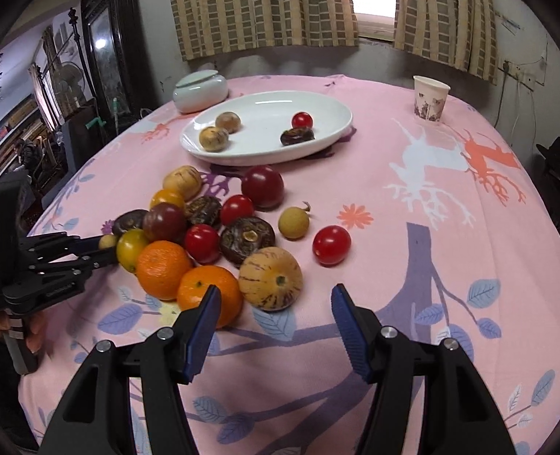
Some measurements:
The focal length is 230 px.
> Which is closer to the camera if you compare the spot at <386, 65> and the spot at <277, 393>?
the spot at <277, 393>
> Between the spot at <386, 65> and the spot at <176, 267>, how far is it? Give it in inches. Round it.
43 inches
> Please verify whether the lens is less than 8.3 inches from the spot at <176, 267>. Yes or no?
yes
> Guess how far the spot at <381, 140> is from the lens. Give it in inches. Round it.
11 inches
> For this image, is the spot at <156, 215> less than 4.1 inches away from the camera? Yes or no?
no
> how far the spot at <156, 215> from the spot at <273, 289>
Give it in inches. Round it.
5 inches
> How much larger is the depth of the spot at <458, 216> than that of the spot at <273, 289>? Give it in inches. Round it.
2 inches
